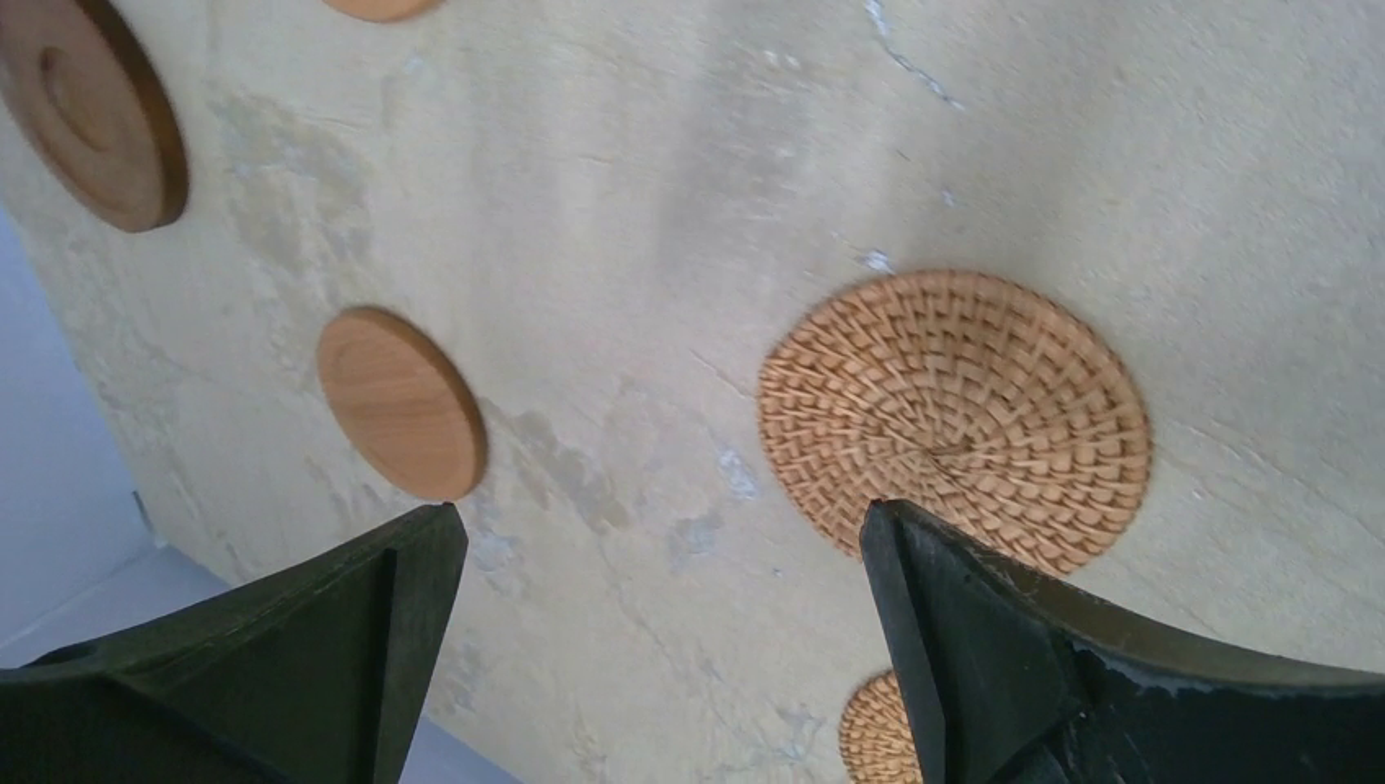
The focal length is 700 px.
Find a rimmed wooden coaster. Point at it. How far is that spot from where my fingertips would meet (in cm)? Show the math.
Where the fingertips would meet: pixel (666, 518), depth ≈ 14.8 cm
Rimmed wooden coaster: pixel (396, 391), depth ≈ 28.5 cm
Ahead = object depth - fingertip depth = 28.5 - 14.8 = 13.7 cm
Right of the fingertips ≈ -11.7 cm
Down from the fingertips ≈ -2.8 cm
Distance = sqrt(ahead^2 + right^2 + down^2) = sqrt(13.7^2 + (-11.7)^2 + (-2.8)^2) = 18.2 cm
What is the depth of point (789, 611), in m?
0.25
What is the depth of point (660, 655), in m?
0.30
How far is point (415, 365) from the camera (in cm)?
27.0
